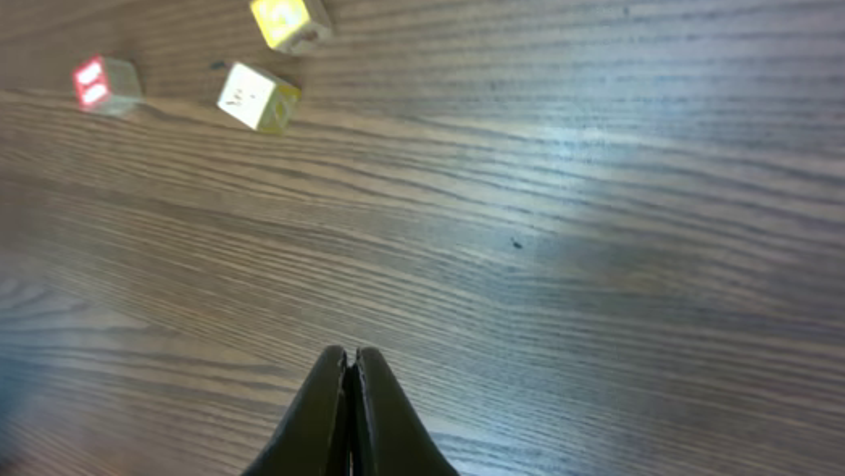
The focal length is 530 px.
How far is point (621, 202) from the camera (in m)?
0.24
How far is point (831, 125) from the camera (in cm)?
21.0
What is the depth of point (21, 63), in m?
0.44
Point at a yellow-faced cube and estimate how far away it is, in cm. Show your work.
Pixel: (286, 8)
Edges: (261, 31), (320, 1)
Span in the image = √((320 - 261)² + (31 - 1)²) = 66 px
True span ≈ 3.7 cm
Distance from the camera = focal length · true span / span in the image = 530 · 3.7 / 66 = 29.7 cm
